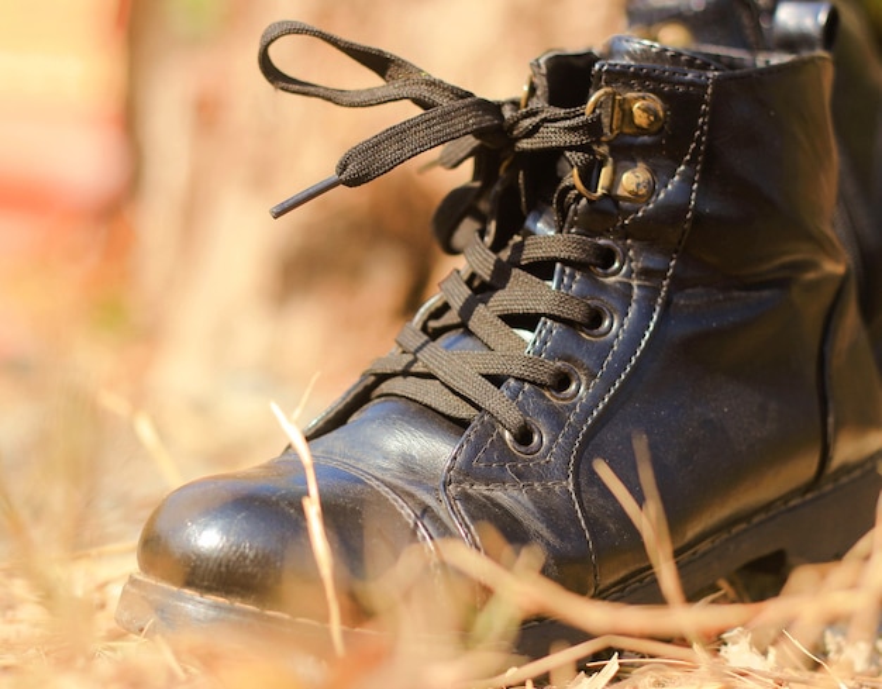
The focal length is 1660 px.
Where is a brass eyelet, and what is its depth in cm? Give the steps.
Pixel: (626, 113)
Endpoints: (585, 106), (664, 119)
Size in the image = sqrt((664 - 585)^2 + (119 - 106)^2) = 80 px
True size: about 2.7 cm
Distance = focal length * true size / size in the image = 1660 * 2.7 / 80 = 56.0 cm
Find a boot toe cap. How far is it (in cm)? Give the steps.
Pixel: (265, 538)
Endpoints: (141, 541), (412, 533)
Size in the image = sqrt((412 - 141)^2 + (541 - 533)^2) = 271 px
True size: about 8.0 cm
Distance = focal length * true size / size in the image = 1660 * 8.0 / 271 = 49.0 cm
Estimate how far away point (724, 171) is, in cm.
56.8
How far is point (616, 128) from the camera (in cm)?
55.6
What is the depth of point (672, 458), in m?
0.555
